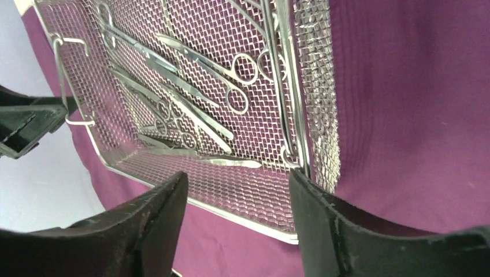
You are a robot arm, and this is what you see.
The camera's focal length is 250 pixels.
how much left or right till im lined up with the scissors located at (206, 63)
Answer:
1.3 inches left.
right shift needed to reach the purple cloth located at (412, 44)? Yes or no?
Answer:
Yes.
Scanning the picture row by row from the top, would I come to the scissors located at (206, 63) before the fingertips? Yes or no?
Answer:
Yes.
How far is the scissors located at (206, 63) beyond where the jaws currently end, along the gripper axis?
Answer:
5.1 inches.
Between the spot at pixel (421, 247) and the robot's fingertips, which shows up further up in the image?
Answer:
The robot's fingertips.
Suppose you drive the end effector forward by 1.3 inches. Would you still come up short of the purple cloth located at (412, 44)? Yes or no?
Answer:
Yes.
